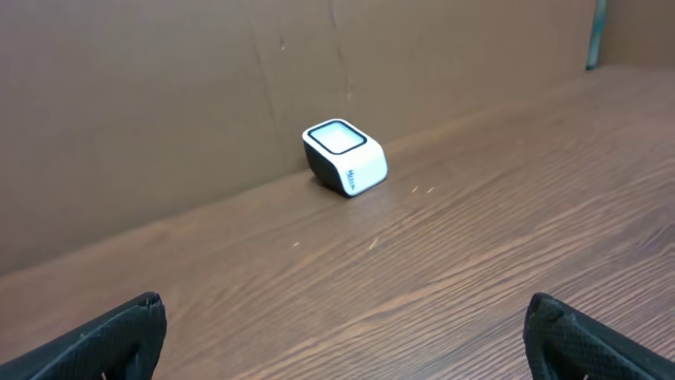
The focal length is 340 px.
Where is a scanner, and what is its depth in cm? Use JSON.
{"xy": [345, 158], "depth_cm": 51.4}
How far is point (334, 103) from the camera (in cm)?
64.5
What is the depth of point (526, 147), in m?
0.57
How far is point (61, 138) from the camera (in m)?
0.51
